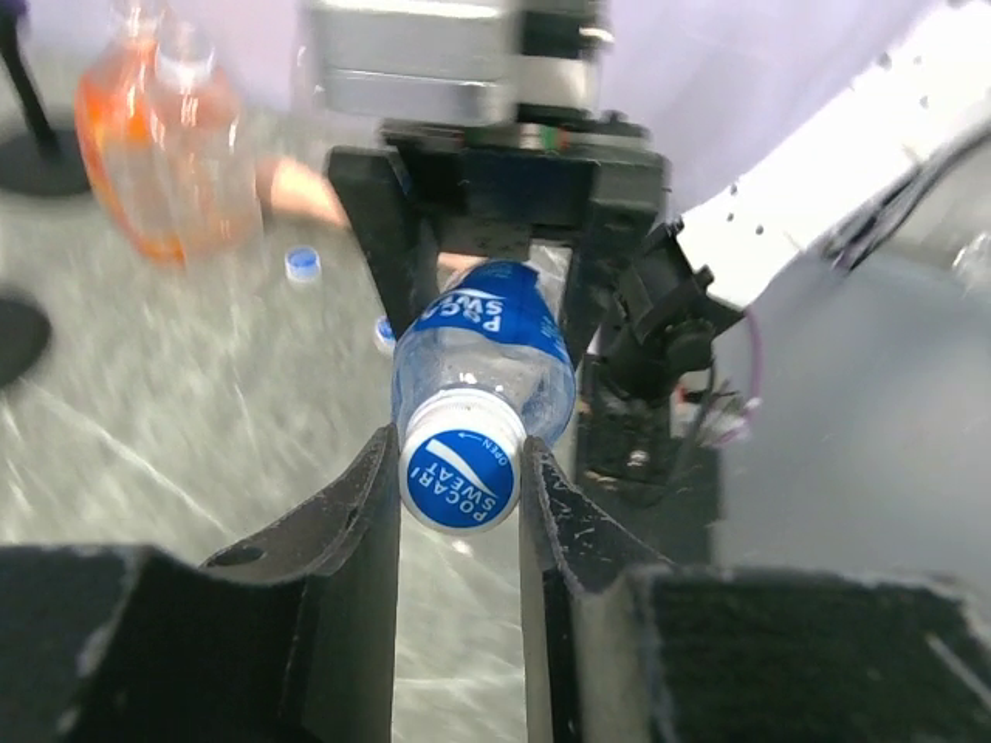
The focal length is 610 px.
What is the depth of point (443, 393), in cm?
14.9
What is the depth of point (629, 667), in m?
0.03
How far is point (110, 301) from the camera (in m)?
0.48
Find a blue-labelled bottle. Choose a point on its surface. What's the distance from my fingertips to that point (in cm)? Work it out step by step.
Where the fingertips would meet: pixel (469, 447), depth: about 14.9 cm
Blue-labelled bottle: pixel (483, 375), depth: about 16.1 cm
Forward = object depth - fingertip depth = 16.1 - 14.9 = 1.2 cm
Right of the fingertips: about 0.3 cm
Down from the fingertips: about -1.8 cm
Distance = sqrt(forward^2 + right^2 + down^2) = sqrt(1.2^2 + 0.3^2 + (-1.8)^2) = 2.2 cm
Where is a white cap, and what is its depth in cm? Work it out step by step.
Pixel: (462, 448)
Opposite edges: (401, 454), (518, 467)
Apparent span = sqrt((518 - 401)^2 + (467 - 454)^2) = 118 px
Physical span: about 2.6 cm
Distance from the camera = focal length * physical span / apparent span = 610 * 2.6 / 118 = 13.4 cm
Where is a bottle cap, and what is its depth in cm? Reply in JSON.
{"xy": [301, 259], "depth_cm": 52.6}
